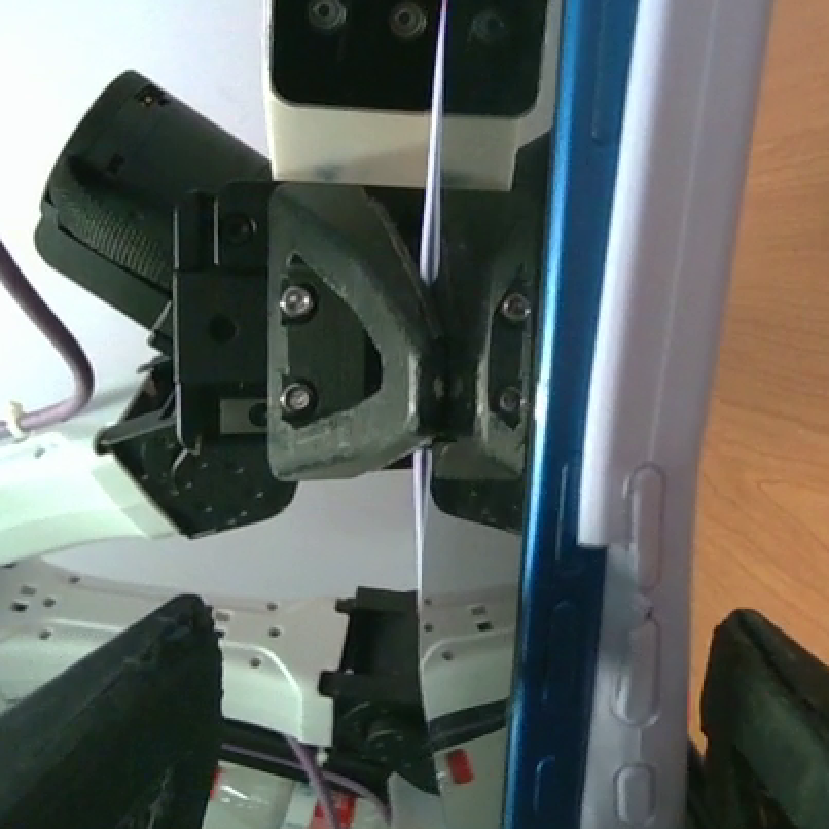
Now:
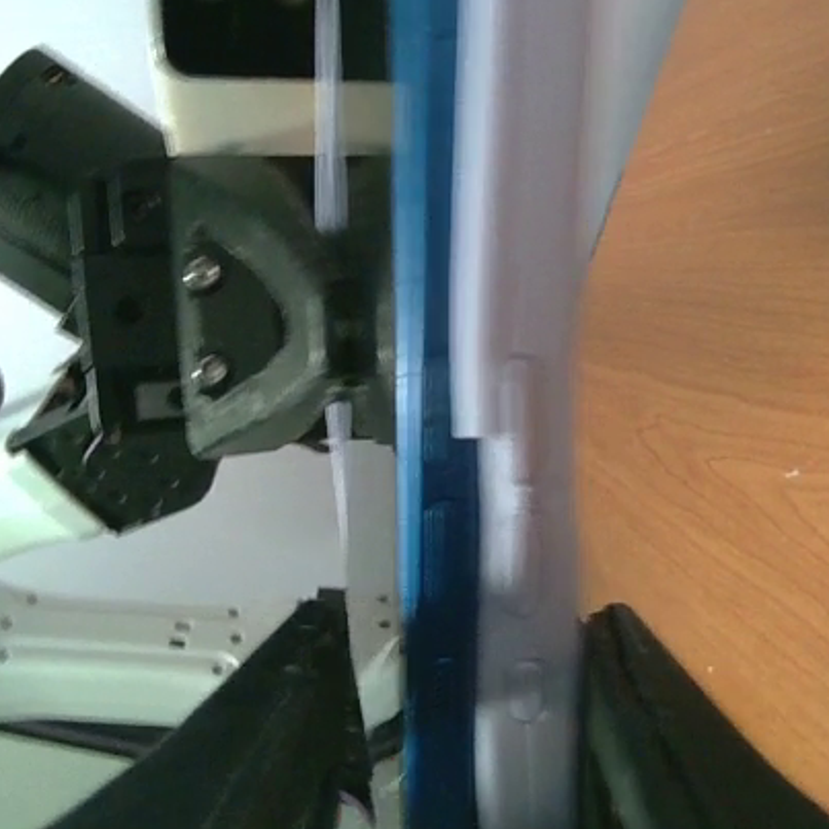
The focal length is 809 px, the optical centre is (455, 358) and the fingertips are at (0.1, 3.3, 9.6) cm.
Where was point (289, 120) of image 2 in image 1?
[386, 148]
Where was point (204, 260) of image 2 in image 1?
[299, 289]
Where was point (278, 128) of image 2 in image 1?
[375, 155]
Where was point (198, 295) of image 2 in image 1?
[290, 322]
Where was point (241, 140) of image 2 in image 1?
[338, 166]
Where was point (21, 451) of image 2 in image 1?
[109, 452]
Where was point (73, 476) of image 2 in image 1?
[156, 480]
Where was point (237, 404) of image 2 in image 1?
[322, 436]
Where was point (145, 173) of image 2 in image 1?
[245, 197]
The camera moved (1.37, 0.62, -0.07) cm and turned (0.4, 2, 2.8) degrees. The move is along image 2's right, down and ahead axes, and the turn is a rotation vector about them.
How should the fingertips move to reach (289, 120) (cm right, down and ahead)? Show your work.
Same point in image 1: (386, 148)
Lens distortion: small
Corrected for the turn = (386, 148) rotated by (-0.4, -2, -2.8) degrees = (348, 158)
Parallax in x = 348 - 289 = 59 px
Pixels from centre = 348 - 455 = -107 px
Depth = (focal length * move right - pixels from centre * move ahead) / parallax = (809 * 1.37 - (-107) * (-0.07)) / 59 = (1108.33 - 7.49) / 59 = 1100.84 / 59 = 18.7 cm
Right of the camera = (x - centre x) * depth / focal length = (289 - 455) * 18.7 / 809 = -3.8 cm
Down from the camera = (y - centre y) * depth / focal length = (120 - 358) * 18.7 / 809 = -5.5 cm
From the fingertips = (right, down, depth) - fingertips = (-3.8, -5.5, 18.7) - (0.1, 3.3, 9.6) = (-3.9, -8.8, 9.1) cm
Between the fingers? no
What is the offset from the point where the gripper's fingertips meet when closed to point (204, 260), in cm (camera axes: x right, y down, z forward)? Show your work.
Same point in image 1: (299, 289)
Lens distortion: small
Corrected for the turn = (299, 289) rotated by (-0.4, -2, -2.8) degrees = (267, 303)
Parallax in x = 267 - 204 = 63 px
Pixels from centre = 267 - 455 = -188 px
Depth = (focal length * move right - pixels from centre * move ahead) / parallax = (809 * 1.37 - (-188) * (-0.07)) / 63 = (1108.33 - 13.16) / 63 = 1095.17 / 63 = 17.4 cm
Right of the camera = (x - centre x) * depth / focal length = (204 - 455) * 17.4 / 809 = -5.4 cm
Down from the camera = (y - centre y) * depth / focal length = (260 - 358) * 17.4 / 809 = -2.1 cm
From the fingertips = (right, down, depth) - fingertips = (-5.4, -2.1, 17.4) - (0.1, 3.3, 9.6) = (-5.5, -5.4, 7.8) cm
Between the fingers? no
